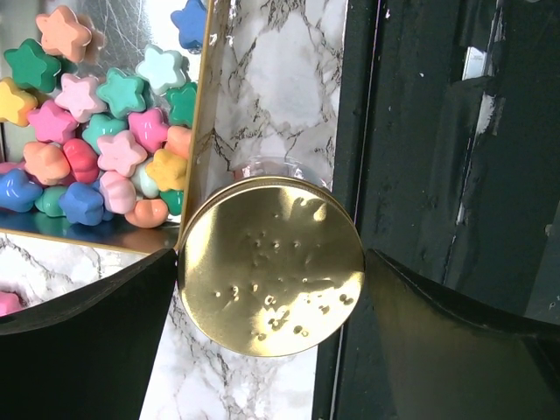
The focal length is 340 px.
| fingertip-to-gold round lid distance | 0.4 cm |
